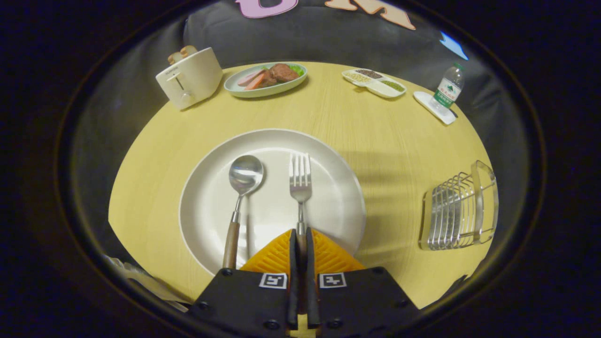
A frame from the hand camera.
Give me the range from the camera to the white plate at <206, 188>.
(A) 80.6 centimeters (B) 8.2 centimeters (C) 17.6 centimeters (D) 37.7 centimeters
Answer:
C
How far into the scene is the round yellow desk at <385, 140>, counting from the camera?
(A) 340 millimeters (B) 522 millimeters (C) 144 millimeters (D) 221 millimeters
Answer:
D
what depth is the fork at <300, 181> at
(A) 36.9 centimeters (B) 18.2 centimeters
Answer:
B
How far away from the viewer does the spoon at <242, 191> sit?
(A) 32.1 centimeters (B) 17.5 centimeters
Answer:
B
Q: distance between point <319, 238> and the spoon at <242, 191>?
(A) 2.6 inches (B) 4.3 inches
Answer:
B
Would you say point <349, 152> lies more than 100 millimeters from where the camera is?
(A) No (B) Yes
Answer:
B
